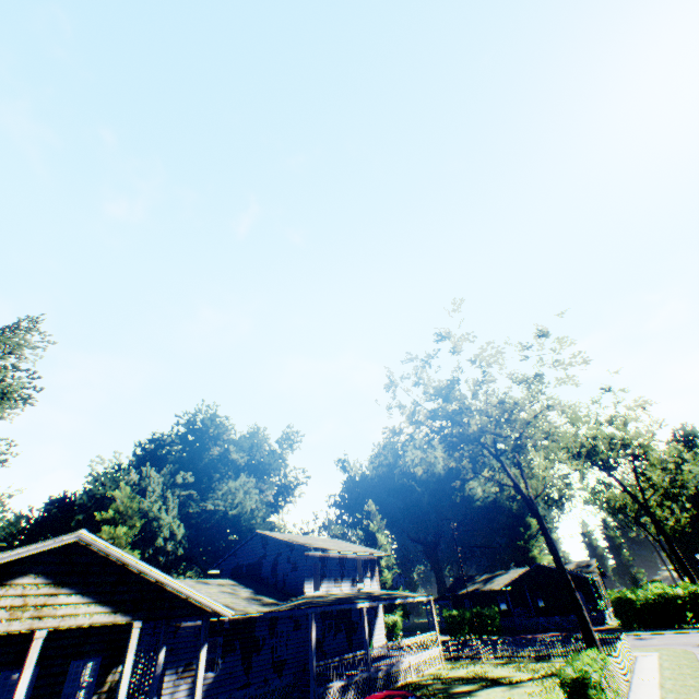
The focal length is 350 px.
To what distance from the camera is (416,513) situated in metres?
69.2

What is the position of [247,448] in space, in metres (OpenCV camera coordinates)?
(-15.16, 14.67, 51.88)

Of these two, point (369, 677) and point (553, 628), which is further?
point (553, 628)

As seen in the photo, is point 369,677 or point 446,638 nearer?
point 369,677

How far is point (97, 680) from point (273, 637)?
11580mm

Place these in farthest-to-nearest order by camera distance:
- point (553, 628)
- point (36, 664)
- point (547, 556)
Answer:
point (547, 556)
point (553, 628)
point (36, 664)

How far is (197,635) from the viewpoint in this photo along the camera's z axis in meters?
18.6

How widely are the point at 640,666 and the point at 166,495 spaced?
4261 cm

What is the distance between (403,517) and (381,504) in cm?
567

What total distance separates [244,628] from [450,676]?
549 inches

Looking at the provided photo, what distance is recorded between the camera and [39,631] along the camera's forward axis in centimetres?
905

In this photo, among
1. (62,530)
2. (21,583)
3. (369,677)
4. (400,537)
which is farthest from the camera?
(400,537)

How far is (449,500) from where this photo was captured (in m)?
73.4

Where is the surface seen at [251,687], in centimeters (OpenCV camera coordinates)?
(-552, 1909, 1973)

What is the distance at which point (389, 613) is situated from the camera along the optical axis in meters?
52.4

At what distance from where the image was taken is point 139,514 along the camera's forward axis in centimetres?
3641

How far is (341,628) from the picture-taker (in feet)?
87.7

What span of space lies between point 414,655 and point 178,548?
92.5ft

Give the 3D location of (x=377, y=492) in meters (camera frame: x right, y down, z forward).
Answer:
(6.09, 31.15, 76.38)

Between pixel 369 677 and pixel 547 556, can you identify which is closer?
pixel 369 677

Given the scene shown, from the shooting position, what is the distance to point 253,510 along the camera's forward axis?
3866cm

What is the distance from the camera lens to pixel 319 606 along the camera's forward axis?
1961cm

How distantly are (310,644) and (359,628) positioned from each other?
12494 mm
